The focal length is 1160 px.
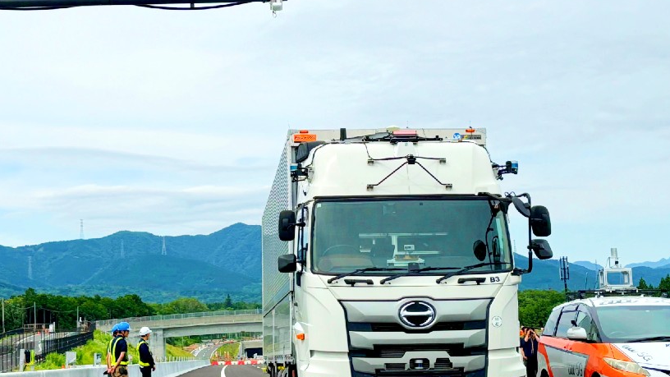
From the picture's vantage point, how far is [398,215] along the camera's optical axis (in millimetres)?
12482

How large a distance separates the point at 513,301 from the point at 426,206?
4.48ft

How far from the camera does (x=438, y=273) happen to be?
12113 mm

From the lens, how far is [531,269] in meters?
13.6

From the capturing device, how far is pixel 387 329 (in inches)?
470

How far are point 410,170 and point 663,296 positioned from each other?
6.24m

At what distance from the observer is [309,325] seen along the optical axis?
12203 mm

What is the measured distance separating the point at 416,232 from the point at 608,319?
4.86 meters

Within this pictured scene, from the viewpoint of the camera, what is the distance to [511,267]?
12331mm

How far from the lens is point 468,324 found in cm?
1203

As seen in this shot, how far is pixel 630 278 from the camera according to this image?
37.7 metres

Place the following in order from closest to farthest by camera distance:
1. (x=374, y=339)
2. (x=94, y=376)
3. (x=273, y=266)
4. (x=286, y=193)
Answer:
1. (x=374, y=339)
2. (x=286, y=193)
3. (x=273, y=266)
4. (x=94, y=376)

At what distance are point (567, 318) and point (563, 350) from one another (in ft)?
2.64

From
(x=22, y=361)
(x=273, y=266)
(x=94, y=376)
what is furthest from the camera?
(x=22, y=361)

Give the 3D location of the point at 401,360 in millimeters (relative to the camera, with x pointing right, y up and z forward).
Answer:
(685, -1766, 11923)

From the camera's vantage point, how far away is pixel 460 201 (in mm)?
12636

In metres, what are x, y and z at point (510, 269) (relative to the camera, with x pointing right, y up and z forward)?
(1.84, -0.86, 12.27)

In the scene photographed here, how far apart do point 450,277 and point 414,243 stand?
55 centimetres

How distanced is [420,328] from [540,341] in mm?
7098

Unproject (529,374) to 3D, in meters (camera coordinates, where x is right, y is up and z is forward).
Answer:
(4.71, -4.52, 28.28)

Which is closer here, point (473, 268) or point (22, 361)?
point (473, 268)

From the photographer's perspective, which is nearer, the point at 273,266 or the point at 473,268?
the point at 473,268

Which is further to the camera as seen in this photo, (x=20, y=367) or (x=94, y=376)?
(x=20, y=367)
